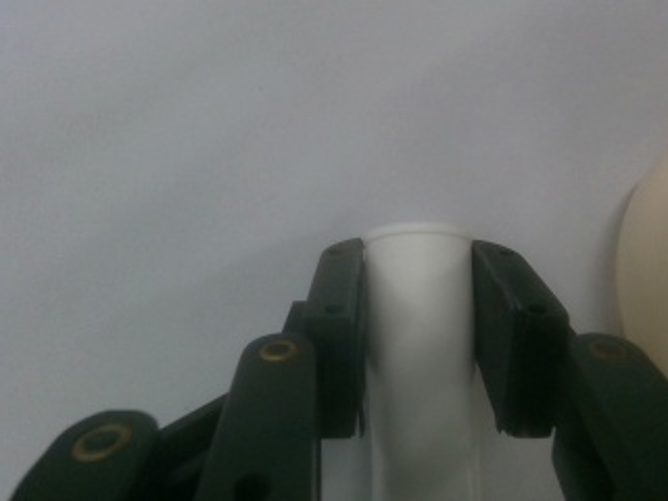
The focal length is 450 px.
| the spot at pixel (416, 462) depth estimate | 7.8 centimetres |
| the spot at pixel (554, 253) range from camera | 11.4 centimetres |
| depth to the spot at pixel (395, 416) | 8.1 centimetres |
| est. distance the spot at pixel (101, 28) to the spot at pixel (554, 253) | 13.9 centimetres |
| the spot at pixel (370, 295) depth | 9.0 centimetres |
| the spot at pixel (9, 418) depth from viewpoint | 10.3 centimetres |
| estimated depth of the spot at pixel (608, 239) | 11.5 centimetres |
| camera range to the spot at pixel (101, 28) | 13.2 centimetres |
